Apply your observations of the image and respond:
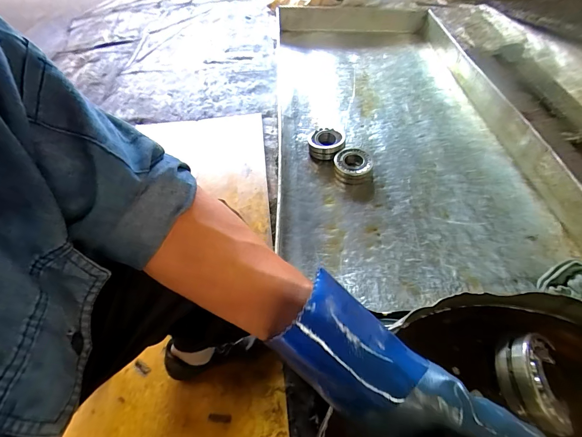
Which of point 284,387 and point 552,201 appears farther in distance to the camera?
point 552,201

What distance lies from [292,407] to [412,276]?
40.8 cm

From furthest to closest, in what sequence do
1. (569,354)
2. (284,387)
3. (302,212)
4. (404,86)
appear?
(404,86) → (302,212) → (284,387) → (569,354)

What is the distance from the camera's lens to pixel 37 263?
0.769 ft

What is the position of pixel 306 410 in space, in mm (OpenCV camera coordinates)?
(34, 428, 711)

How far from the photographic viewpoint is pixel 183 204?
277 mm

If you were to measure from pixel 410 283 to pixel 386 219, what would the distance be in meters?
0.207

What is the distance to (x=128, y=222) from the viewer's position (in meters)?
0.269

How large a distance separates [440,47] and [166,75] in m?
1.433

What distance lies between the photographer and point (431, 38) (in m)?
1.523

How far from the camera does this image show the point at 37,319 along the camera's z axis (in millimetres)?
218

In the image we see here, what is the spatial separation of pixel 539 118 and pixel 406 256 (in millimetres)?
828

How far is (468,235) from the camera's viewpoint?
32.43 inches

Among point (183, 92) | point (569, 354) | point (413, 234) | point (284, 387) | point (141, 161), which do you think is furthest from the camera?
point (183, 92)

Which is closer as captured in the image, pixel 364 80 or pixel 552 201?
pixel 552 201

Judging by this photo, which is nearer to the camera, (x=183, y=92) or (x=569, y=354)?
(x=569, y=354)

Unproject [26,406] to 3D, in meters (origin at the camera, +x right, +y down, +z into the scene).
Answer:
(-0.167, 0.118, 0.202)

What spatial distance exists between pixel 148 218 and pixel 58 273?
76 mm

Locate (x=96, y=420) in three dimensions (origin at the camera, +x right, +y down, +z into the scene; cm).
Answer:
(-44.4, 46.1, 73.1)

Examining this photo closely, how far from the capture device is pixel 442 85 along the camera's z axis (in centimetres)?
128.6

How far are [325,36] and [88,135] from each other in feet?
5.682

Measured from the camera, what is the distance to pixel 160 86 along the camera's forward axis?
176.3cm

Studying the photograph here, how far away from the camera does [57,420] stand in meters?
0.210
